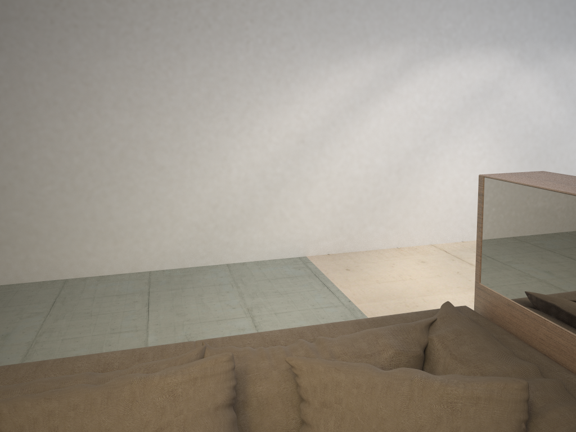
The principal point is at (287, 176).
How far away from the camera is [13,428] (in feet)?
2.90

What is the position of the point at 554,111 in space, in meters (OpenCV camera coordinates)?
(2.42, -0.59, 4.51)

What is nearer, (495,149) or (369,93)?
(369,93)

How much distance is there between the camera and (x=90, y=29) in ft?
11.4

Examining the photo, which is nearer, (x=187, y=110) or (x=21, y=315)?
(x=21, y=315)

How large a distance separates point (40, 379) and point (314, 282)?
2543 millimetres

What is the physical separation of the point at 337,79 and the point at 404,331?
296cm

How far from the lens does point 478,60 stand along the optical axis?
13.9 feet

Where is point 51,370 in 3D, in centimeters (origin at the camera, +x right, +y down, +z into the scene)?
(-54, 44, 113)

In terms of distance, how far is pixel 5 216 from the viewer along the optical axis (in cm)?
348

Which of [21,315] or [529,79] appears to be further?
[529,79]

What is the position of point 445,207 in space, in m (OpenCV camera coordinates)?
(1.38, 0.27, 4.36)

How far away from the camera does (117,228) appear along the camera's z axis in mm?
3682

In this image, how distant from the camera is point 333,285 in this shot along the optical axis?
134 inches

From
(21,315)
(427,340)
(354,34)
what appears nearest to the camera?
(427,340)

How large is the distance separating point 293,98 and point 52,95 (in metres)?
1.74

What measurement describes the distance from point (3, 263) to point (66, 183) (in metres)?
0.71

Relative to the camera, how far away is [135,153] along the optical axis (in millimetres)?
3645

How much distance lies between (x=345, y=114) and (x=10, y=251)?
8.79 feet

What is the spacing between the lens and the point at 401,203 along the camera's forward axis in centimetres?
424

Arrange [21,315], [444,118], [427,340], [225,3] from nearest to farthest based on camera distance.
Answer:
[427,340], [21,315], [225,3], [444,118]

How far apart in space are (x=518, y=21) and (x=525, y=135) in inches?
39.2

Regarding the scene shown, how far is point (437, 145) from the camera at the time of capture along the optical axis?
426 centimetres
